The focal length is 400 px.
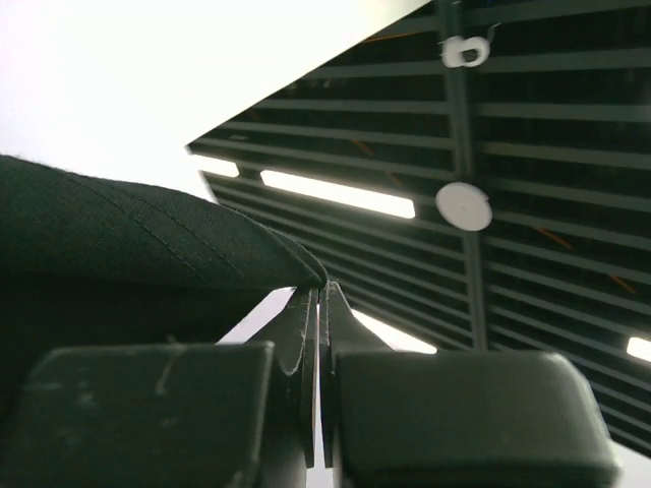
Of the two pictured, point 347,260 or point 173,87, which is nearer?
point 173,87

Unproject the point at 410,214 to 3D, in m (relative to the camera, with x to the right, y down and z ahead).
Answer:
(0.439, -0.155, 2.098)

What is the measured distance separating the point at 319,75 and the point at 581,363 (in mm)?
1933

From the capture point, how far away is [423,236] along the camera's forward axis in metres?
2.198

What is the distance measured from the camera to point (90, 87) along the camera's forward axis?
1.591ft

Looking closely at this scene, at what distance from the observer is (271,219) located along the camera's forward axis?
301.8 cm

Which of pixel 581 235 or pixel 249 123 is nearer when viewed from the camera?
pixel 581 235

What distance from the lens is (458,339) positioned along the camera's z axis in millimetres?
2515

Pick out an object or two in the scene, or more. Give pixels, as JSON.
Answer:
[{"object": "shirt", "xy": [133, 234]}]

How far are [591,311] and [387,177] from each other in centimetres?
115.0

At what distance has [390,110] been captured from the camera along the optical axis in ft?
5.766

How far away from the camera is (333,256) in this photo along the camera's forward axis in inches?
110.91

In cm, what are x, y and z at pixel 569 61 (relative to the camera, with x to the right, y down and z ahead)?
(73.6, -55.4, 119.8)

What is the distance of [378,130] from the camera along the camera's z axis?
6.299 feet

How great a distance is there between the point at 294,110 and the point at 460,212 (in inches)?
46.63

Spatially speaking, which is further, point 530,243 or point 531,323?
point 531,323

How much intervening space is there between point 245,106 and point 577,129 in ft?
4.062

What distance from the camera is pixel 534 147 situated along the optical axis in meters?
1.441
